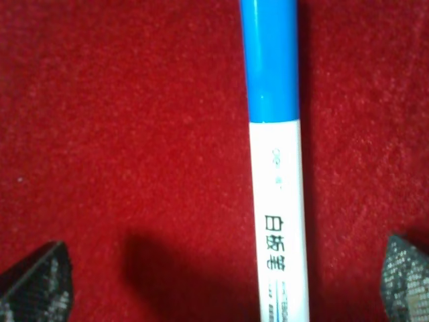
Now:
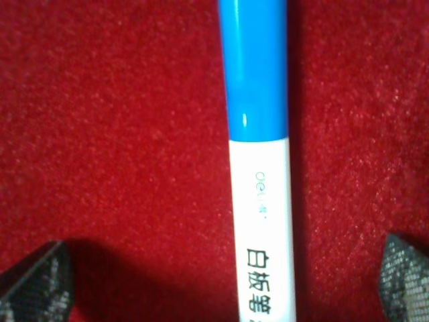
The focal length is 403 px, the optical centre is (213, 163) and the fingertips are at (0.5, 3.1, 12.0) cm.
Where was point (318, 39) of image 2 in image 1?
[324, 37]
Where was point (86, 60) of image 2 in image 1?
[129, 57]
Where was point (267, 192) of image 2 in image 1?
[282, 165]
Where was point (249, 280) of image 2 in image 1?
[266, 242]
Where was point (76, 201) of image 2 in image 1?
[119, 178]
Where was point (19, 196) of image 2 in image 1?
[70, 173]
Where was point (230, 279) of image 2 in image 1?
[250, 244]
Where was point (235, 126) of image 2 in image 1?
[254, 109]
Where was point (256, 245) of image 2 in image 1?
[272, 211]
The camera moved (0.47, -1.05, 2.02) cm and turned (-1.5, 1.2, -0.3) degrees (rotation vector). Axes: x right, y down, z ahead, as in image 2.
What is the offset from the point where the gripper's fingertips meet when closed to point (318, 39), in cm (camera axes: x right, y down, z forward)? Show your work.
Same point in image 1: (324, 37)
Lens distortion: small, but the parallax is too slight for a reliable depth
Depth ~ 11.3 cm
Right of the camera = (x - centre x) * depth / focal length = (318 - 213) * 11.3 / 403 = 2.9 cm
Down from the camera = (y - centre y) * depth / focal length = (39 - 163) * 11.3 / 403 = -3.5 cm
From the fingertips = (right, down, depth) - fingertips = (2.9, -3.5, 11.3) - (0.5, 3.1, 12.0) = (2.4, -6.6, -0.7) cm
Between the fingers? no
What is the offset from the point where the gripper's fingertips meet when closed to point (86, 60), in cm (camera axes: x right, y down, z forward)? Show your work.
Same point in image 1: (129, 57)
Lens distortion: small
Without the rotation = (129, 57) rotated by (1.5, -1.2, 0.3) degrees = (120, 45)
Disparity in x = 120 - 86 = 34 px
Pixels from centre = 120 - 213 = -93 px
Depth = (focal length * move right - pixels from centre * move ahead) / disparity = (403 * 0.47 - (-93) * 2.02) / 34 = (189.41 - (-187.86)) / 34 = 377.27 / 34 = 11.1 cm
Right of the camera = (x - centre x) * depth / focal length = (86 - 213) * 11.1 / 403 = -3.5 cm
Down from the camera = (y - centre y) * depth / focal length = (60 - 163) * 11.1 / 403 = -2.8 cm
From the fingertips = (right, down, depth) - fingertips = (-3.5, -2.8, 11.1) - (0.5, 3.1, 12.0) = (-4.0, -5.9, -0.9) cm
Between the fingers? no
